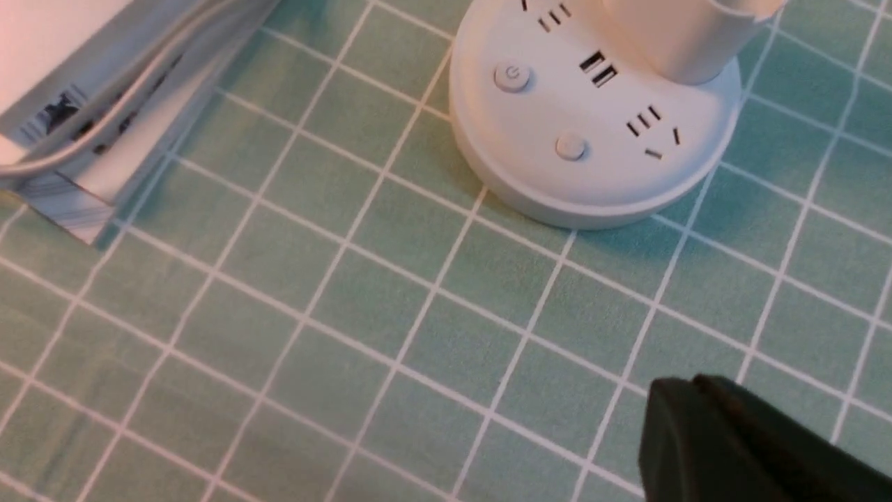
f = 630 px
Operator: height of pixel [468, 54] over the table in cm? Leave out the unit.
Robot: 2.9
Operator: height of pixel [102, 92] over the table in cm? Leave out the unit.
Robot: 2.2
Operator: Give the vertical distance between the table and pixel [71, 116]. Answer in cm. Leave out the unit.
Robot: 2.4
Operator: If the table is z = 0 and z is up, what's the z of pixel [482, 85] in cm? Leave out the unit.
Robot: 3.1
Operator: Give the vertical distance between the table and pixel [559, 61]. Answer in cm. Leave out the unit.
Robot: 3.1
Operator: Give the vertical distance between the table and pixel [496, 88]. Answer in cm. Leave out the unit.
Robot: 3.1
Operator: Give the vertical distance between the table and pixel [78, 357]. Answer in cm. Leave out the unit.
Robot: 0.0
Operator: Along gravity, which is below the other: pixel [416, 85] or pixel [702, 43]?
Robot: pixel [416, 85]
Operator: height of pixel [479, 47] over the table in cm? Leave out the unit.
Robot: 3.0
